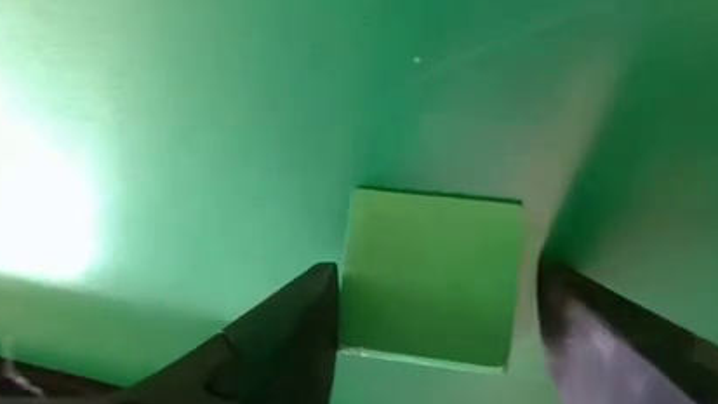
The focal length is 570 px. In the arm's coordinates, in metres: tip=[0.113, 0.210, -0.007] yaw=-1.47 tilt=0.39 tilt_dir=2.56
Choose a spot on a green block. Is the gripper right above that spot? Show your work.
Green block: pixel (430, 276)
Spot straight below the gripper: (447, 291)
Error right in the picture ≈ -0.002 m
Error up in the picture ≈ 0.013 m
Picture right, in the arm's axes = (cos(yaw), sin(yaw)) = (cos(-1.47), sin(-1.47)) = (0.101, -0.995)
Picture up, in the arm's axes = (-sin(yaw), cos(yaw)) = (0.995, 0.101)
Move = error right × picture right + error up × picture up = -0.002 × (0.101, -0.995) + 0.013 × (0.995, 0.101) = (0.013, 0.003) m
New position = tip + move = (0.113, 0.210) + (0.013, 0.003) = (0.126, 0.213) m
Distance to move = √(0.013² + 0.003²) = 0.013 m
Lined up (within 0.02 m)? 0.013 < 0.02, so yes
